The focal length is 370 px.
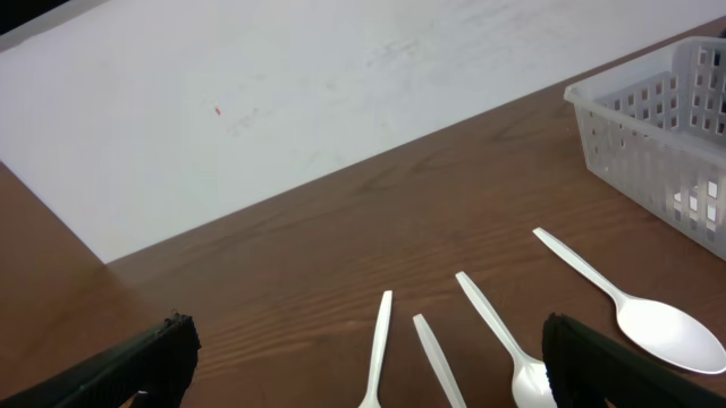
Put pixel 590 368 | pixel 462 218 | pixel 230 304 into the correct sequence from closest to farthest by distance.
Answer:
pixel 590 368 < pixel 462 218 < pixel 230 304

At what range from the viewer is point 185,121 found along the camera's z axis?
1.826ft

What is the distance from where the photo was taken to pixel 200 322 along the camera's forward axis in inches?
16.50

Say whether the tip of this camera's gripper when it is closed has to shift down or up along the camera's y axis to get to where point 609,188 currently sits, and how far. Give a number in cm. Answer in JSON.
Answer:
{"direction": "up", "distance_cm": 4.9}

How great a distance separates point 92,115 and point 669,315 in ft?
2.317

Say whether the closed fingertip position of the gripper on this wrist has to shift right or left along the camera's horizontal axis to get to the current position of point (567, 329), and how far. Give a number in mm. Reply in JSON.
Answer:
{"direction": "right", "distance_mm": 47}

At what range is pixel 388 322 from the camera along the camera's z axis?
1.031 feet

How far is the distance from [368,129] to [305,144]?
0.333 ft

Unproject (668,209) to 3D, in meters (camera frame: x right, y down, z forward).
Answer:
(0.231, 0.003, 0.278)

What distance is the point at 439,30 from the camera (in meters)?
0.514

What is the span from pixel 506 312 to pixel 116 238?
0.665m

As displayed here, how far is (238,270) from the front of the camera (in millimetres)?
484

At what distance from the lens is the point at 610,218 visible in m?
0.315

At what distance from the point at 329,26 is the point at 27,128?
48.1cm

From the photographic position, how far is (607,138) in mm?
316

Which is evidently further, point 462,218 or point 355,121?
point 355,121

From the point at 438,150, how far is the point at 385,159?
0.294 ft

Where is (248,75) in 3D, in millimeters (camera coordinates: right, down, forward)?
(-168, -187, 529)

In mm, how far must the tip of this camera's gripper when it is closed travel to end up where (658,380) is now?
61

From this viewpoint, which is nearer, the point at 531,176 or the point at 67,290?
the point at 531,176

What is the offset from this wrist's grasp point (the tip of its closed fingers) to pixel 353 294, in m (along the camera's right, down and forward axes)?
(-0.011, 0.054, 0.267)

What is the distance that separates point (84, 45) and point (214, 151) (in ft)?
0.708

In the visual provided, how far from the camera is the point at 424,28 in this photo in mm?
512

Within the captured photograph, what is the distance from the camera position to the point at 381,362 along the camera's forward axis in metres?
0.285

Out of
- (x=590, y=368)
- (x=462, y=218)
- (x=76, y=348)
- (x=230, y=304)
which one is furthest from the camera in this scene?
(x=76, y=348)

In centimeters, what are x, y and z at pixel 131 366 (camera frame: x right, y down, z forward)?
(-4.6, 3.2, 7.1)
